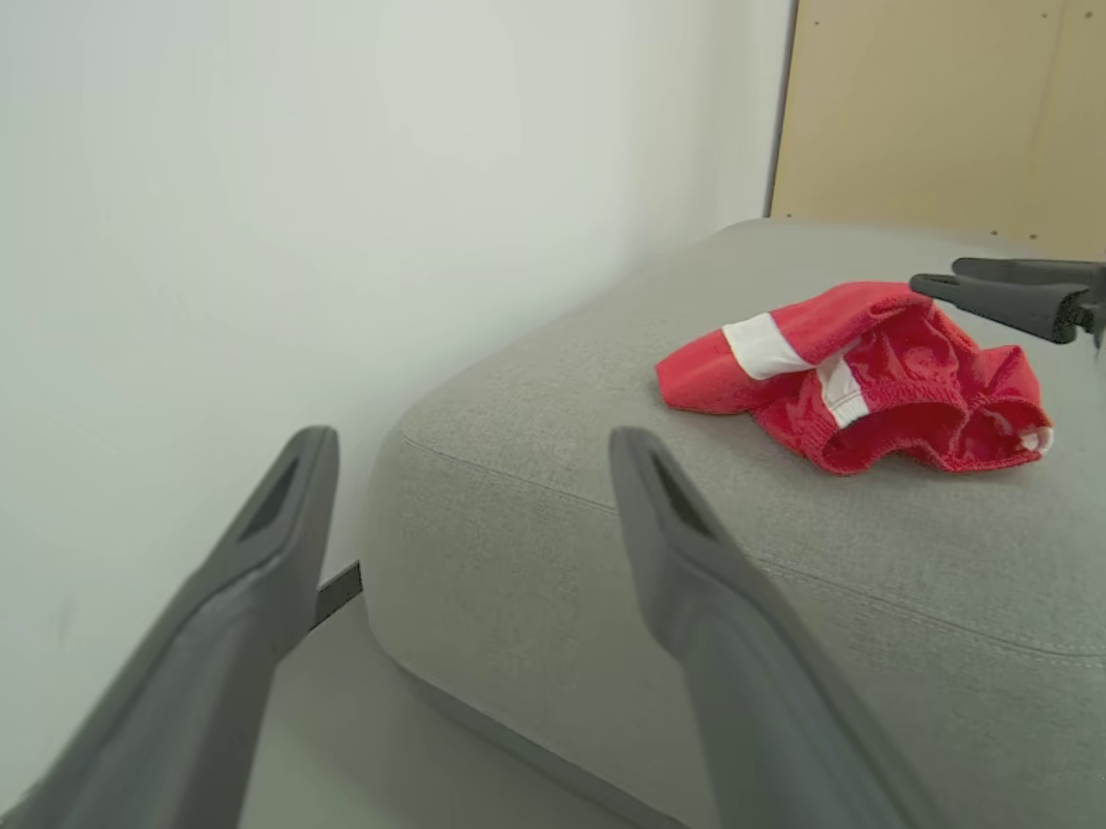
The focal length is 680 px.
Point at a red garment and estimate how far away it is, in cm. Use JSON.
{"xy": [854, 371], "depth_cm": 44.1}
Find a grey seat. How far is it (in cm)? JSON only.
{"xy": [971, 581], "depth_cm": 38.6}
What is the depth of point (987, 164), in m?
1.80
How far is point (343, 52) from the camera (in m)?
0.71
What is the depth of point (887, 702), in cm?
38.5
